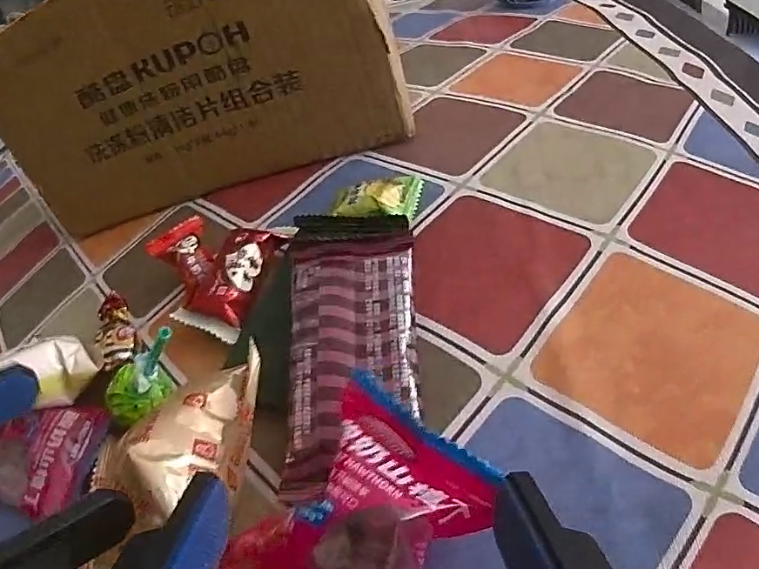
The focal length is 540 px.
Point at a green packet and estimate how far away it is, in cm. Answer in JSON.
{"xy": [376, 197], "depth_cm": 22.3}
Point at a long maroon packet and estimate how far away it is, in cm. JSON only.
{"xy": [350, 338], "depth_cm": 16.8}
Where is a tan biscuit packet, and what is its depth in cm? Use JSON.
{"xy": [189, 443], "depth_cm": 14.0}
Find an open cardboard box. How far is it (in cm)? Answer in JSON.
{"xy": [189, 60], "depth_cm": 22.8}
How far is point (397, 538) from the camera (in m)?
0.117
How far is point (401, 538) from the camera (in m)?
0.117
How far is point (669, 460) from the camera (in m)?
0.129
